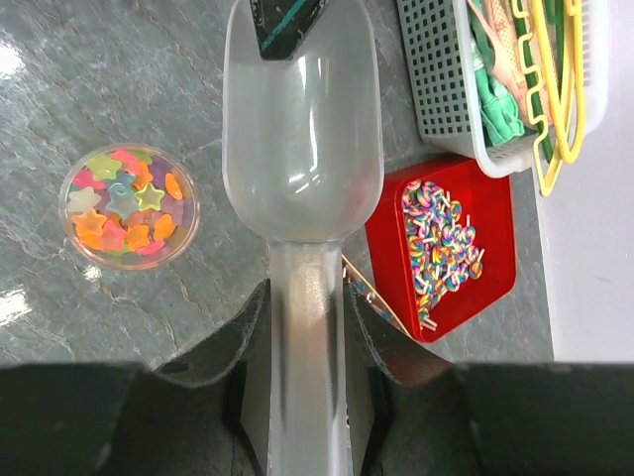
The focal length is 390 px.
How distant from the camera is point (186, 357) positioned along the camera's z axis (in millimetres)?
82

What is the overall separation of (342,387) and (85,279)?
0.237 m

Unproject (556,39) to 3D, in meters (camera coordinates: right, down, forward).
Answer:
(0.252, -0.209, 0.400)

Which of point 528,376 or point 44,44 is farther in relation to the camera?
point 44,44

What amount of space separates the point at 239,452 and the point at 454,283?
0.471m

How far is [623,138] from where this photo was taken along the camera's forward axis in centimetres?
49.5

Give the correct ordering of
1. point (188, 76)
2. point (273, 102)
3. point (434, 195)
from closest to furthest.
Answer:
1. point (273, 102)
2. point (188, 76)
3. point (434, 195)

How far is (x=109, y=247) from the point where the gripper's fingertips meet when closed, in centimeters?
19.2

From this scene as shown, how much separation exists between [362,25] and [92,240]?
0.230 metres

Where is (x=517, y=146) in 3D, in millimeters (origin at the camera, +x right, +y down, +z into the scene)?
(215, -98, 408)

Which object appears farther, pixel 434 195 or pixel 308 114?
pixel 434 195

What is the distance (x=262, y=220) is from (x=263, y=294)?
0.084 ft

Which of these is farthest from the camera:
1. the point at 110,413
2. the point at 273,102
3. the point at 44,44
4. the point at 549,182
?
the point at 549,182

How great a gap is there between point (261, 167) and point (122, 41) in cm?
22.3

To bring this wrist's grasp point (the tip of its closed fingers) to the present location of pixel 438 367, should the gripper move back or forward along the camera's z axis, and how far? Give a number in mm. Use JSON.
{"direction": "back", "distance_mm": 77}

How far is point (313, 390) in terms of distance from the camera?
130 mm

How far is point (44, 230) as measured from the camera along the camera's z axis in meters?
0.269

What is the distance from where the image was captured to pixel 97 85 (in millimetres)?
275

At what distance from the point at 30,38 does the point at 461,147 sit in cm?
36.3

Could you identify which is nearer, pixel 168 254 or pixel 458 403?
pixel 458 403

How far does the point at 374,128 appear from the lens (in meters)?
0.144

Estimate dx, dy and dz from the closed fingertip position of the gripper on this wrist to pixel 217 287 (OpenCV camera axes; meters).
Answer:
(-0.085, 0.022, 0.194)

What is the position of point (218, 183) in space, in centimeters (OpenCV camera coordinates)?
(-8.3, -4.7, 33.2)

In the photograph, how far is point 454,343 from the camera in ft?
1.773

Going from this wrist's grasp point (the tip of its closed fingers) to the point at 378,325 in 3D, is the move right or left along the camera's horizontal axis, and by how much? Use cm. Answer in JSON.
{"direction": "right", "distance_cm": 1.9}

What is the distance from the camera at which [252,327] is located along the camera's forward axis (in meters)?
0.099

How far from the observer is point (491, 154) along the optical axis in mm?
403
